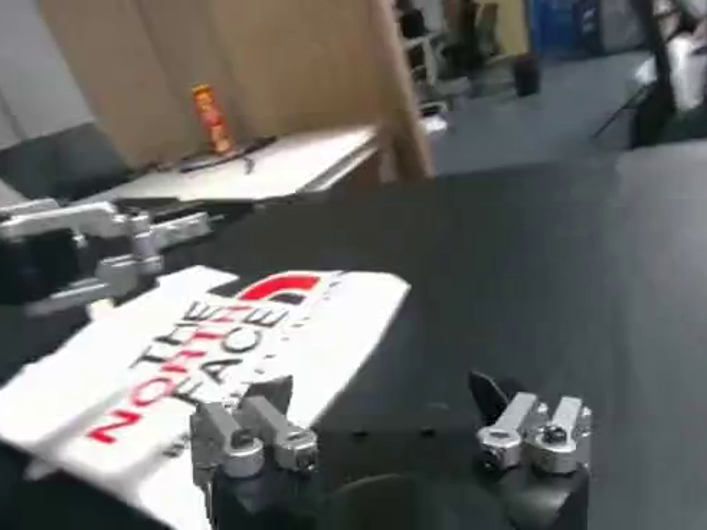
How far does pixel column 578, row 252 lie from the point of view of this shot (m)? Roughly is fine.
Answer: Approximately 0.39m.
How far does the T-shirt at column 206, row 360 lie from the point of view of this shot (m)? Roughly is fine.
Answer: Approximately 0.39m.
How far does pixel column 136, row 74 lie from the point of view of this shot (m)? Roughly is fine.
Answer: Approximately 1.88m.
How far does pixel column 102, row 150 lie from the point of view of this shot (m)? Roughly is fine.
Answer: Approximately 1.48m.
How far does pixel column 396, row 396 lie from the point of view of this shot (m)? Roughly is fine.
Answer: Approximately 0.30m.
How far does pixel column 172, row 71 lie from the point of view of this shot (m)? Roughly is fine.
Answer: Approximately 1.78m.
